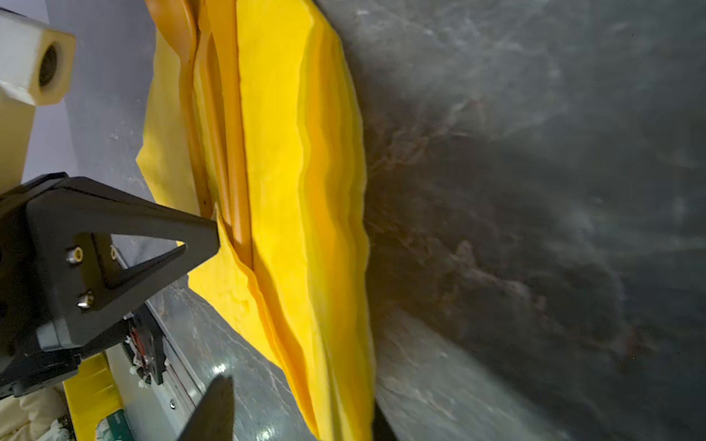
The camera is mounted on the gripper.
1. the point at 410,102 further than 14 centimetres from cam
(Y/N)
N
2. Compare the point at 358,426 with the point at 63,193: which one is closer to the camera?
The point at 358,426
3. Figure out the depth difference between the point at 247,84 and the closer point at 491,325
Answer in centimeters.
3.9 centimetres
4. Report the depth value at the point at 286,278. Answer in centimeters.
15.3 centimetres
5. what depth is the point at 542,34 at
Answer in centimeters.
7.6 centimetres
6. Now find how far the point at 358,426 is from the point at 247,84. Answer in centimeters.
11.5 centimetres
